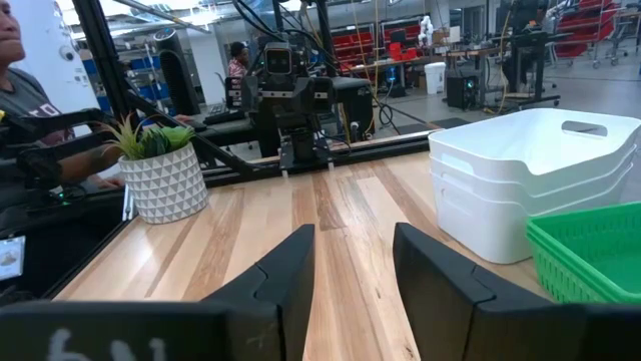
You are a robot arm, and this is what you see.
How much distance separates the camera from point 494,56? Answer in a sentence. The scene depth at point 494,56 is 368.6 centimetres.
Let me know the depth of point 416,240. Answer in a sentence. The picture puts point 416,240 at a depth of 9.1 centimetres.
I'd like to know the distance between point 119,110 and point 601,235. Answer in a sentence. distance from point 119,110 to point 601,235 is roughly 77.4 centimetres
Is point 568,157 located more distant from the camera compared to point 506,80? (yes/no) no
Who's closer to the camera, point 570,157 or point 119,110? Answer in a sentence. Between point 119,110 and point 570,157, the nearer to the camera turns out to be point 570,157.
If I'm looking through this camera, how far away is point 601,235? Answer in a sentence. From where the picture was taken, point 601,235 is about 31.4 centimetres away.
Find the real distance, not the image one, between point 568,157 and point 494,56. Answer in a sentence. distance from point 568,157 to point 494,56 is roughly 389.9 centimetres
